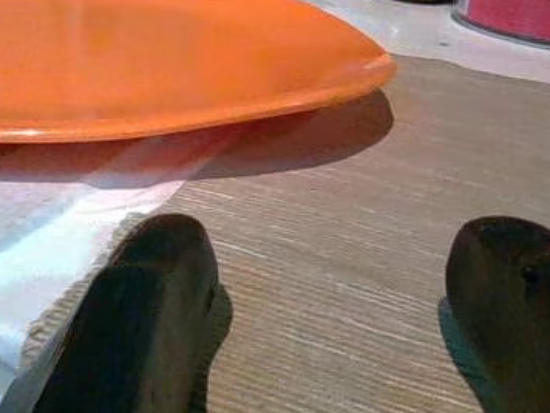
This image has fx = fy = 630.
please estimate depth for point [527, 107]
around 24.0 cm
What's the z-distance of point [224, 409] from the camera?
around 9.4 cm
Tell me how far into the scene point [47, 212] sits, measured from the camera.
around 13.5 cm
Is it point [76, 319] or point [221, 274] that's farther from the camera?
point [221, 274]
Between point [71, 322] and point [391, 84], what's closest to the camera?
point [71, 322]
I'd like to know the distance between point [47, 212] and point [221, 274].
around 4.2 cm
